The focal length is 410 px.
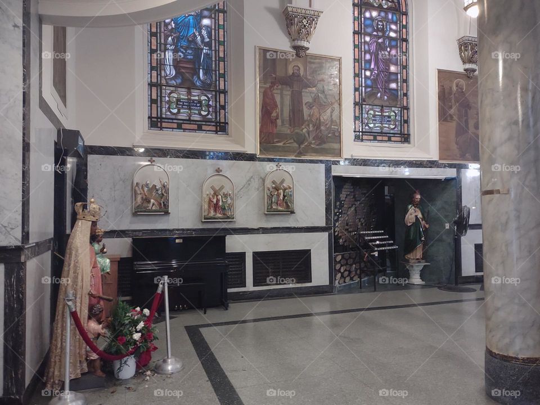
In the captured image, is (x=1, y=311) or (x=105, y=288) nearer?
(x=1, y=311)

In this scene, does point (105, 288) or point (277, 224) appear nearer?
point (105, 288)

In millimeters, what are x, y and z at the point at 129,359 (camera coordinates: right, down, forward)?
(-1422, 1593, 4152)

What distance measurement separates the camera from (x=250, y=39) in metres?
8.43

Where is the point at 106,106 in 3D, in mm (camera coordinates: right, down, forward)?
(-3033, -1774, 7578)

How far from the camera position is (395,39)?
34.1 feet

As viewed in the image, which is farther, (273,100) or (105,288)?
(273,100)

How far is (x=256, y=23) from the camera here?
27.9 feet

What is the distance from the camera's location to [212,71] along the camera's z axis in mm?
8773

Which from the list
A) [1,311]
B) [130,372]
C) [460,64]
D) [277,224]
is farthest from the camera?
[460,64]

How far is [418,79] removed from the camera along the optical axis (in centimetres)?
1021

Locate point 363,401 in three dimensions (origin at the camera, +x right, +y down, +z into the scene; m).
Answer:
(0.81, 1.73, 3.56)

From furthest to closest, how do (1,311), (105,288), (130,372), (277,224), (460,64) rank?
1. (460,64)
2. (277,224)
3. (105,288)
4. (130,372)
5. (1,311)

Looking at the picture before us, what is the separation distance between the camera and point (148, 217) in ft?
25.1

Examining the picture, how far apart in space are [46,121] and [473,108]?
9624 mm

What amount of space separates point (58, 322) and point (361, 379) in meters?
2.97

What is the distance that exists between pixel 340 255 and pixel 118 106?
5.67 meters

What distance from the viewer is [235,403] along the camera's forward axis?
11.7 ft

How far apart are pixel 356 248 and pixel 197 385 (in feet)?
22.0

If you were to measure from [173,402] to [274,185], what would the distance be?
5.37 meters

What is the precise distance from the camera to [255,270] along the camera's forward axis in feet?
27.1

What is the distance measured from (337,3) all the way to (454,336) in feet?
24.6

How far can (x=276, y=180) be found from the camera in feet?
27.8
